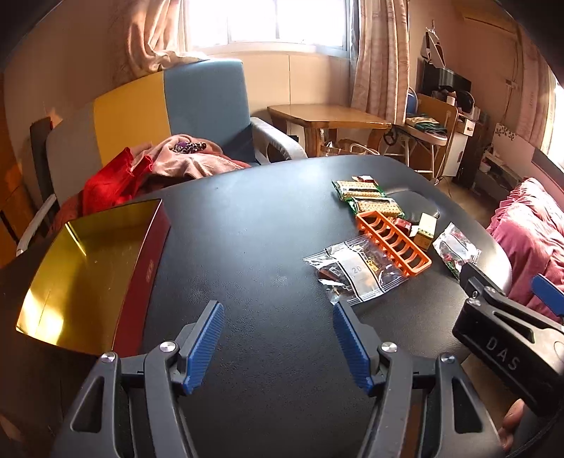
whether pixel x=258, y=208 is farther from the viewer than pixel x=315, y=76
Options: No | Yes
No

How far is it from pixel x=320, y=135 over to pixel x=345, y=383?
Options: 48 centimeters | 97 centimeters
97 centimeters

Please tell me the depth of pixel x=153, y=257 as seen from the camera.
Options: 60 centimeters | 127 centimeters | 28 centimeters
28 centimeters

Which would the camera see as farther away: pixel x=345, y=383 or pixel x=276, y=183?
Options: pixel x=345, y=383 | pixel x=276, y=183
pixel x=276, y=183

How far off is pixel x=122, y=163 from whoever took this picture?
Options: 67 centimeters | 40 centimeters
67 centimeters

